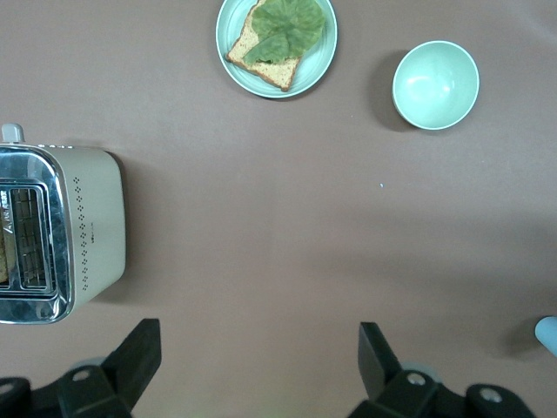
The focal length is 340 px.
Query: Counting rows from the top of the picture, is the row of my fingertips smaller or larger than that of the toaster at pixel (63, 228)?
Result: Larger.
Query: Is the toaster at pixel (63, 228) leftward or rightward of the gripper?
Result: Left.
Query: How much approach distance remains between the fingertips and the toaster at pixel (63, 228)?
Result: 11.4 in.
